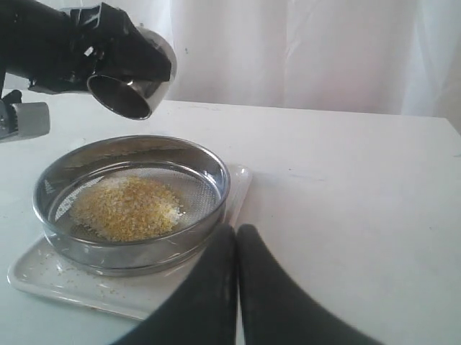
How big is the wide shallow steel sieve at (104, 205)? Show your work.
Real size ≈ 18.6 cm
Edges: (34, 205), (225, 205)
Size in pixels = 225 - 34 = 191 px
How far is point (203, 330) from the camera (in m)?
0.063
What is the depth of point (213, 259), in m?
0.092
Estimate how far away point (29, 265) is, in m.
0.343
